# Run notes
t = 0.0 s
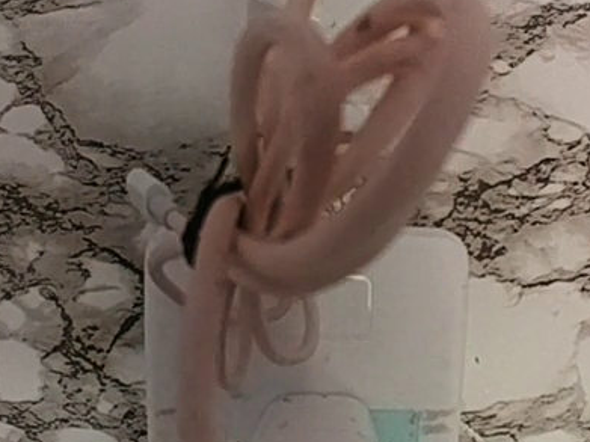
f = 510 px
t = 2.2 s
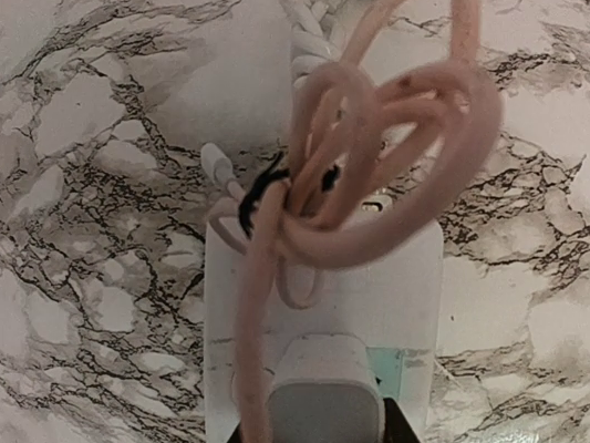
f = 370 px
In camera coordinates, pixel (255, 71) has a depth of fifteen centimetres.
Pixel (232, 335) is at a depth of twelve centimetres.
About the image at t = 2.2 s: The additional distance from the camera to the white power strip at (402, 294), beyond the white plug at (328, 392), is four centimetres.
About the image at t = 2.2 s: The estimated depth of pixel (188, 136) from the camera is fifteen centimetres.
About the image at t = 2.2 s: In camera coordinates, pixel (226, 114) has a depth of fifteen centimetres.
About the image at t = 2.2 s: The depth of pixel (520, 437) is thirteen centimetres.
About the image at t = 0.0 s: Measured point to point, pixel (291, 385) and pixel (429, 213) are seven centimetres apart.
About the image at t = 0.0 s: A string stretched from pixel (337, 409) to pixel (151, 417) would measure five centimetres.
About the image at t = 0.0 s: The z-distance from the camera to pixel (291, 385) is eleven centimetres.
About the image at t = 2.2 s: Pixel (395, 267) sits eleven centimetres from the camera.
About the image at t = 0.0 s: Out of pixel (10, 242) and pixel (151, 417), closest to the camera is pixel (151, 417).
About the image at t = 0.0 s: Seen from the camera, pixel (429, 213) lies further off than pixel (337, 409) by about five centimetres.
